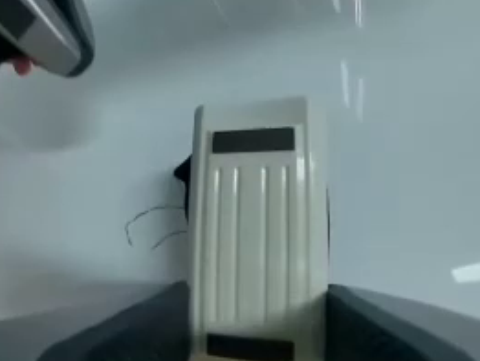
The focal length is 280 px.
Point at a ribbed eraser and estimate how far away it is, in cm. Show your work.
Pixel: (255, 233)
Opposite edges: (189, 244), (327, 244)
Apparent size = 327 - 189 = 138 px
True size ≈ 4.7 cm
Distance = focal length × true size / apparent size = 280 × 4.7 / 138 = 9.5 cm
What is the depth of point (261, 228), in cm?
9.0
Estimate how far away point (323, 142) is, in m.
0.097
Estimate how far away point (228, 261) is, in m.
0.090
